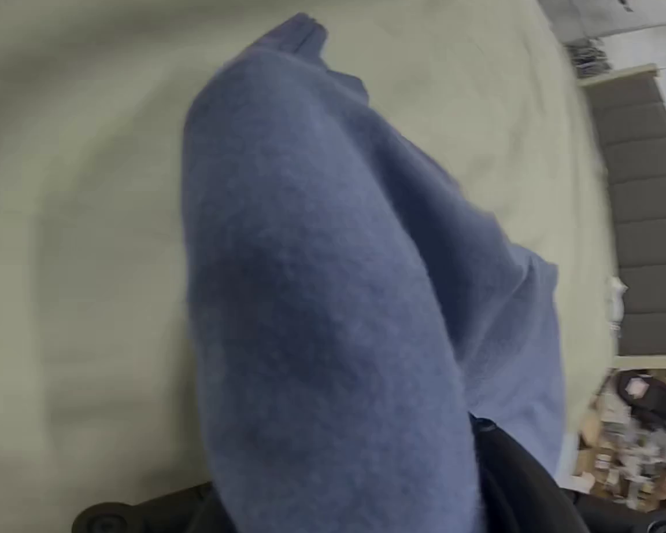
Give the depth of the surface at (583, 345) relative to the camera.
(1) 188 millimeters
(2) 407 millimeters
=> (2)
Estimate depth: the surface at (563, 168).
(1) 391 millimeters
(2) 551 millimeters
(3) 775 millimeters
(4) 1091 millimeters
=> (1)
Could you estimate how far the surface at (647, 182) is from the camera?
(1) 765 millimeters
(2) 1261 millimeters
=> (1)
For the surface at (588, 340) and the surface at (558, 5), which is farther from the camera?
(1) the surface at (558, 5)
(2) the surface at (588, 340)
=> (1)
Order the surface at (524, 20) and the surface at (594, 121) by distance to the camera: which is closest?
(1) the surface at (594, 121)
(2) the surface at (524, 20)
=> (2)
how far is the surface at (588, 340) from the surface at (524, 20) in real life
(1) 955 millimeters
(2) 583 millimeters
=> (2)
